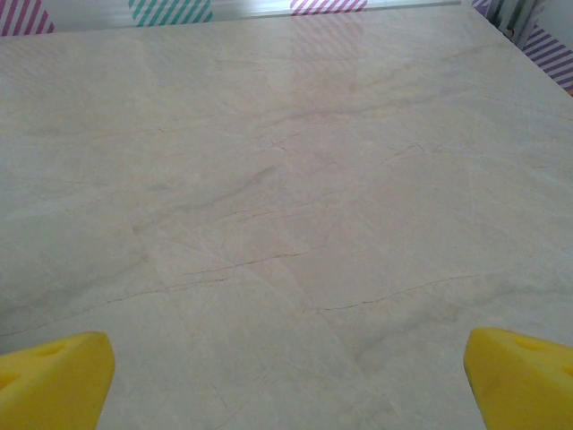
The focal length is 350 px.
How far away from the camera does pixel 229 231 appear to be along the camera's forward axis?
0.201 m

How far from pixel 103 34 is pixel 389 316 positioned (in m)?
0.400

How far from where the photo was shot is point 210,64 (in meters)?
0.325

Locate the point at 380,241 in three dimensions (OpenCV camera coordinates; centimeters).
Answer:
(5.4, 1.4, 19.3)

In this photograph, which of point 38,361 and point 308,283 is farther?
point 308,283

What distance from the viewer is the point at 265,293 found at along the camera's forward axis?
17.6 cm

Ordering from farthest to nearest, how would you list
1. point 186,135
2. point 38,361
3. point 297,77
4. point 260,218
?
point 297,77
point 186,135
point 260,218
point 38,361

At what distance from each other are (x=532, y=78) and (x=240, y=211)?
0.904 feet

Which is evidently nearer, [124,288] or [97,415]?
[97,415]

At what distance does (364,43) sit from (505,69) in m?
0.127

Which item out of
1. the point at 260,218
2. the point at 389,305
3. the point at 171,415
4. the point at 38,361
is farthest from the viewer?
the point at 260,218

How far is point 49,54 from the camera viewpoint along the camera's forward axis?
1.143 ft

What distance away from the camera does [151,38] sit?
0.364 m

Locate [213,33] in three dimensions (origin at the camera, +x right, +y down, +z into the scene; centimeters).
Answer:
(-7.2, -19.1, 36.6)

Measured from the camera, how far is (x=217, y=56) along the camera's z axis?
0.333 meters

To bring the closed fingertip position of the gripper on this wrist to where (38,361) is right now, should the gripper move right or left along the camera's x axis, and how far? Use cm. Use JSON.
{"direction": "left", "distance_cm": 5.4}

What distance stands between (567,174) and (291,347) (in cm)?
20.7

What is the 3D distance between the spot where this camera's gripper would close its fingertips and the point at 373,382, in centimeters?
7.5

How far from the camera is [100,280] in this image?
183mm

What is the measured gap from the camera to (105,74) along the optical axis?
0.320m

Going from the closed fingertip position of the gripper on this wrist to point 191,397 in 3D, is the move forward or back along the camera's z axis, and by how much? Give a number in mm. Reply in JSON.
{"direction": "forward", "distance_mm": 53}

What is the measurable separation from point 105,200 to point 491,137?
26.5cm

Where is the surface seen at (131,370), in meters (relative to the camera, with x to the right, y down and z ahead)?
(-0.066, 0.068, 0.153)

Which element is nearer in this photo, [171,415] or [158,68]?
[171,415]

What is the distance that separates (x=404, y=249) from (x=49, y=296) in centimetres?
18.6

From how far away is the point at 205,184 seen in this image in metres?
0.225

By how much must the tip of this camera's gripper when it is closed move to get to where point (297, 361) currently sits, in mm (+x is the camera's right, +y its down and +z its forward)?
(5, 29, 61)
